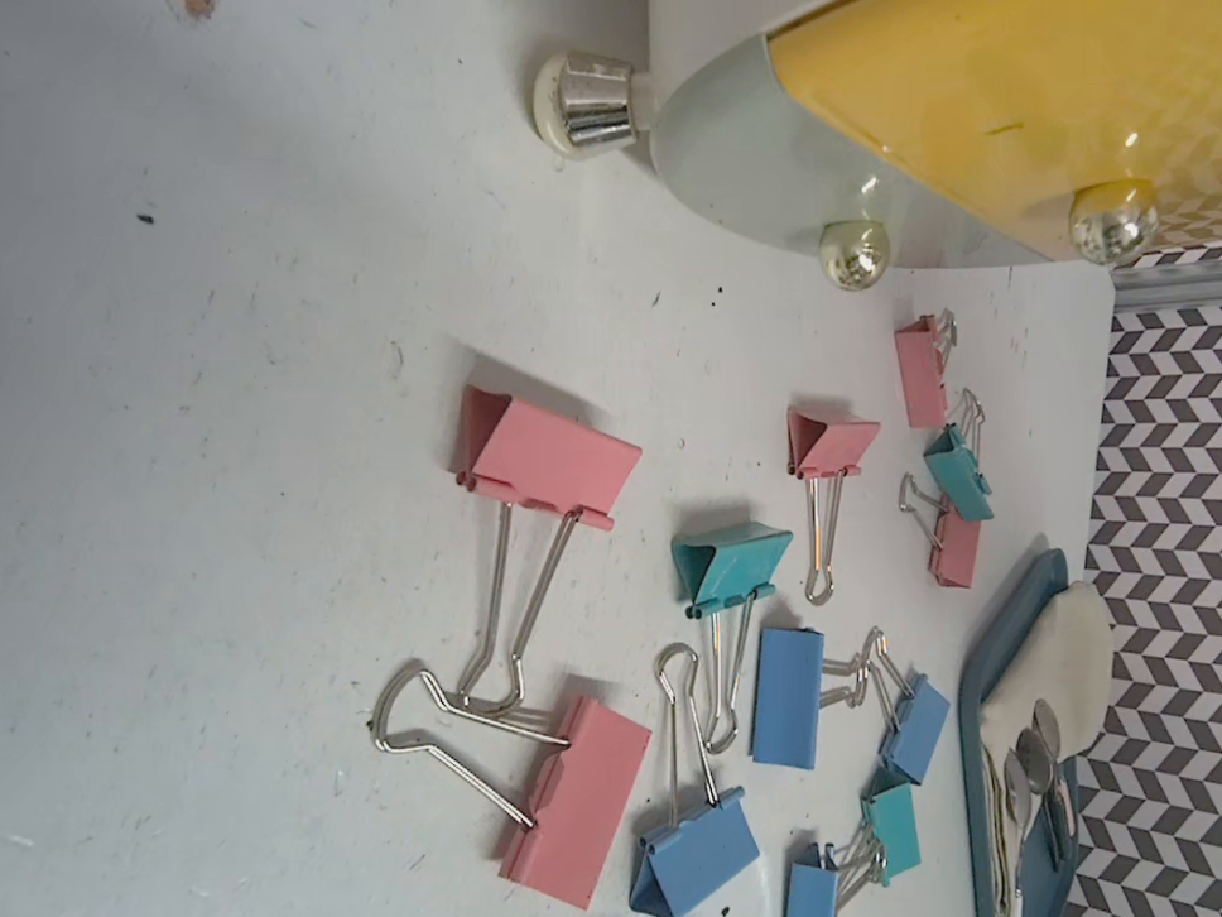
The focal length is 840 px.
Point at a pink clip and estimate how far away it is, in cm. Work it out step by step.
Pixel: (553, 465)
Edge pixels: (521, 505), (556, 415)
Size in the image = sqrt((556 - 521)^2 + (505 - 415)^2) = 97 px
True size ≈ 2.5 cm
Distance = focal length * true size / size in the image = 840 * 2.5 / 97 = 21.6 cm
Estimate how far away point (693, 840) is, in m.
0.304
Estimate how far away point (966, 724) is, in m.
0.561
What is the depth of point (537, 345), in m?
0.248
